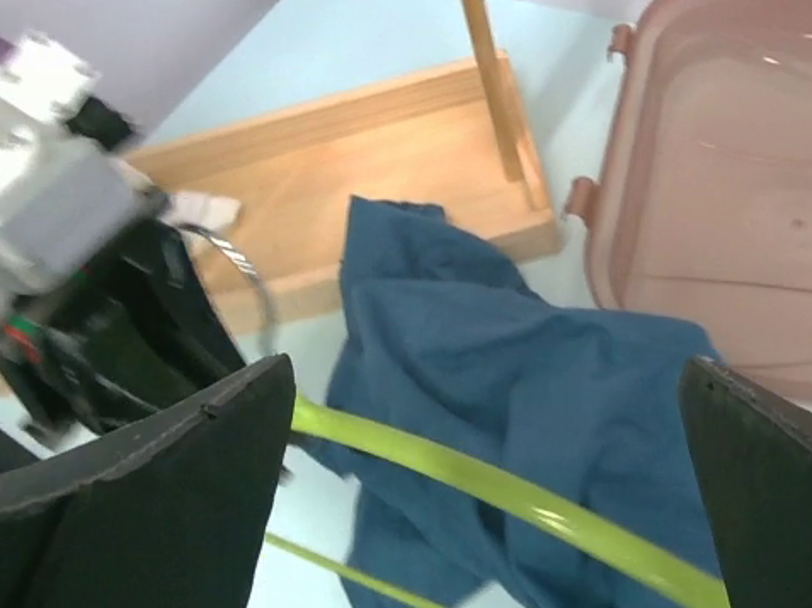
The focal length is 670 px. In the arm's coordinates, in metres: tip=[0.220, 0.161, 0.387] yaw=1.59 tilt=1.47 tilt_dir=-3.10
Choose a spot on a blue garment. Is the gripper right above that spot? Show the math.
Blue garment: pixel (458, 358)
Where the gripper would land: (587, 591)
Error right in the image ≈ -0.075 m
Error up in the image ≈ 0.143 m
Image right, in the arm's axes = (cos(yaw), sin(yaw)) = (cos(1.59), sin(1.59)) = (-0.019, 1.000)
Image up, in the arm's axes = (-sin(yaw), cos(yaw)) = (-1.000, -0.019)
Move = error right · image right + error up · image up = -0.075 · (-0.019, 1.000) + 0.143 · (-1.000, -0.019) = (-0.142, -0.078) m
New position = tip + move = (0.220, 0.161) + (-0.142, -0.078) = (0.078, 0.083) m
Length of the move = √((-0.142)² + (-0.078)²) = 0.162 m
Lined up (within 0.02 m)? 0.162 ≥ 0.02, so no
